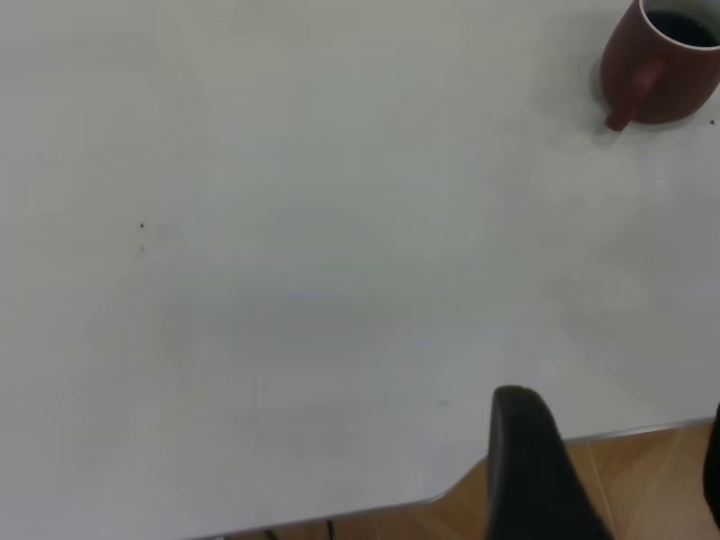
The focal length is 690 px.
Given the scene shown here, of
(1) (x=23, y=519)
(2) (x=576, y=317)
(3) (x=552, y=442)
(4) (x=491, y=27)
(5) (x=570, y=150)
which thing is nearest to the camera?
(3) (x=552, y=442)

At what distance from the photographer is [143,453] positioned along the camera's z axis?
1.511 ft

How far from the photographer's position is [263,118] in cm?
57.4

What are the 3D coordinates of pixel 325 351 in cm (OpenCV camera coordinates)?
(-3.0, 5.2, 49.1)

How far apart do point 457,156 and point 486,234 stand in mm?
74

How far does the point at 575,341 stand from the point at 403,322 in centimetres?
12.4

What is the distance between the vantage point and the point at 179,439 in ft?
1.525

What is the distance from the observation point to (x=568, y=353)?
19.38 inches

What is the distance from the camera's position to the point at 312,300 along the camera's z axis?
19.97 inches

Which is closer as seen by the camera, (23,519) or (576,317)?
(23,519)

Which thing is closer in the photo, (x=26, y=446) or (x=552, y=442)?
(x=552, y=442)

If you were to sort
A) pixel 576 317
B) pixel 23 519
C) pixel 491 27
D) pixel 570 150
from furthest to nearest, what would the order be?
1. pixel 491 27
2. pixel 570 150
3. pixel 576 317
4. pixel 23 519

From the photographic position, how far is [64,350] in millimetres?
489

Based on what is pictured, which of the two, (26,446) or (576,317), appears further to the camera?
(576,317)

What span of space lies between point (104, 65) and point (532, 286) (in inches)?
15.90

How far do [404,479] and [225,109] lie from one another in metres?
0.332

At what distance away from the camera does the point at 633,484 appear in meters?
1.420

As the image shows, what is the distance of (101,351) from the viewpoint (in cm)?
48.9

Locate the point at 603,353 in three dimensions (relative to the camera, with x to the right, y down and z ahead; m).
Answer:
(0.167, 0.054, 0.492)

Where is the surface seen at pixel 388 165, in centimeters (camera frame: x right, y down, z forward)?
(1.7, -9.1, 55.6)

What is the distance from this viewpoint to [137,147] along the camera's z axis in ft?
1.840

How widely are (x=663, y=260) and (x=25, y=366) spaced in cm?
46.9

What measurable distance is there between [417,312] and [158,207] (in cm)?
21.8
